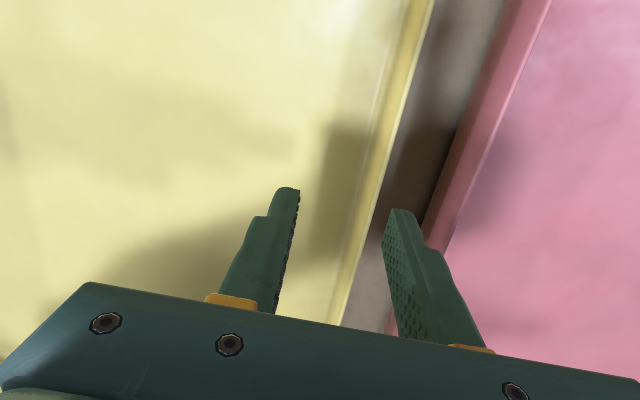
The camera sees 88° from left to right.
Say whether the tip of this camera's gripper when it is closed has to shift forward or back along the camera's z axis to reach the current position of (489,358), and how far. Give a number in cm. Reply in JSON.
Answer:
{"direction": "back", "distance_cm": 8.8}

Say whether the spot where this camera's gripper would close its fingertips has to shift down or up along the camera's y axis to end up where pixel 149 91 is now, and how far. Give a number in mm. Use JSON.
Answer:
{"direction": "up", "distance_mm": 79}

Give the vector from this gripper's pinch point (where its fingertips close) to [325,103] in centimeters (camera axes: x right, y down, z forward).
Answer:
(-0.6, -7.1, 6.5)

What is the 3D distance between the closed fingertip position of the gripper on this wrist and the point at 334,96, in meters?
0.097

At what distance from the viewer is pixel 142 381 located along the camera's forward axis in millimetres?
48

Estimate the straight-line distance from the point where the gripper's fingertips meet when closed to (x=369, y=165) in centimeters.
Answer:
8.2

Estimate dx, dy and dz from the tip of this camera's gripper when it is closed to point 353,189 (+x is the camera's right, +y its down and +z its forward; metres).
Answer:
(0.014, -0.016, 0.090)

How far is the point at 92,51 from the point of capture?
8.23 inches

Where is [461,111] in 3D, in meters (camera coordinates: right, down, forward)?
(0.093, -0.058, 0.218)

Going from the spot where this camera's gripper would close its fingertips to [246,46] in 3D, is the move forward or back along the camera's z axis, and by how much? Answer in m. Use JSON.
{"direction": "forward", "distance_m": 0.052}

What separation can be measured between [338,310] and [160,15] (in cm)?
22.3

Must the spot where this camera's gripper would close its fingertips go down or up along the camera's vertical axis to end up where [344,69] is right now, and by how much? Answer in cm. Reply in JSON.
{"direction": "up", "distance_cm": 8.9}

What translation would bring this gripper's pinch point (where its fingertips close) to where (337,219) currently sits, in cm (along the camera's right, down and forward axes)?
(0.3, 0.7, 10.2)

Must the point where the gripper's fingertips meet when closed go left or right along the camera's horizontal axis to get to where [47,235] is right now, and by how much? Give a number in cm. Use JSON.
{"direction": "left", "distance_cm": 23.2}

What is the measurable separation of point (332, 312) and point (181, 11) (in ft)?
0.767

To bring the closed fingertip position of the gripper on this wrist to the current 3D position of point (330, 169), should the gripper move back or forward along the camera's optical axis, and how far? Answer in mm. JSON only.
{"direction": "forward", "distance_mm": 84}

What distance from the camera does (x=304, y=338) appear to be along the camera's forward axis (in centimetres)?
6.0

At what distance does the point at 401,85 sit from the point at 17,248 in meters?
0.329

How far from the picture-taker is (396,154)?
0.233 metres

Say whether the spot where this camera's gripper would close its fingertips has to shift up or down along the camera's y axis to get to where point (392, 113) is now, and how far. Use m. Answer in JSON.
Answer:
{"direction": "up", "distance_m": 0.055}
